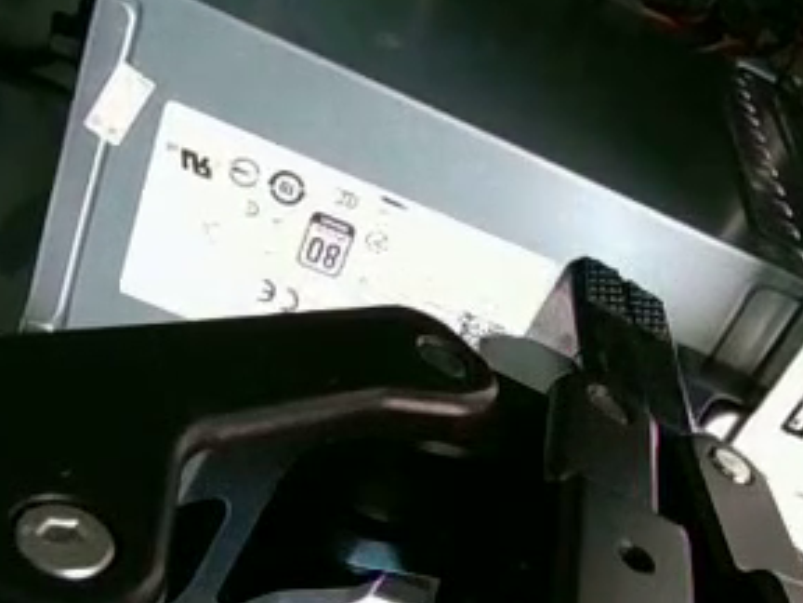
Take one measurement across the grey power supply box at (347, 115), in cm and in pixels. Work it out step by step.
True span ≈ 14.8 cm
Edges: (77, 97), (745, 143)
Span in pixels = √((745 - 77)² + (143 - 97)²) = 670 px
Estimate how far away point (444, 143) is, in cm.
20.1
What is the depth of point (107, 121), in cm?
20.1
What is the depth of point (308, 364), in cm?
10.2
